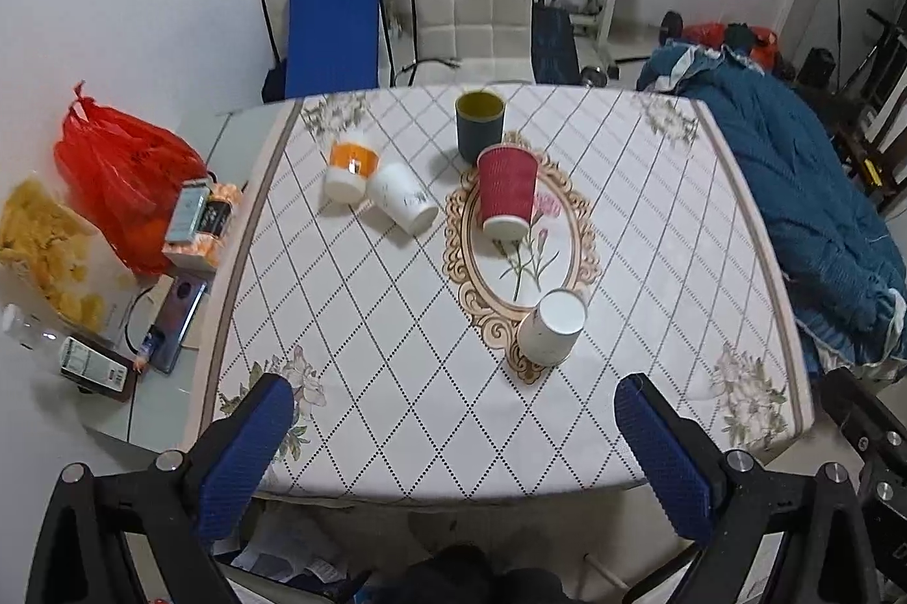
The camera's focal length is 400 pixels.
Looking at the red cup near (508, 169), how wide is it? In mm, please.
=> 75 mm.
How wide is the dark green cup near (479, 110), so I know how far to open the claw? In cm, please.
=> 6.9 cm.
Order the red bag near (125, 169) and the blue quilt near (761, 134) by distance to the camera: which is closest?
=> The red bag.
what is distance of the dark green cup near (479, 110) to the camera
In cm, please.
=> 57.7 cm.
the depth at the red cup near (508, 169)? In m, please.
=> 0.528 m.
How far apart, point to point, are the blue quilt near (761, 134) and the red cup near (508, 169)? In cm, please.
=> 145.4 cm.
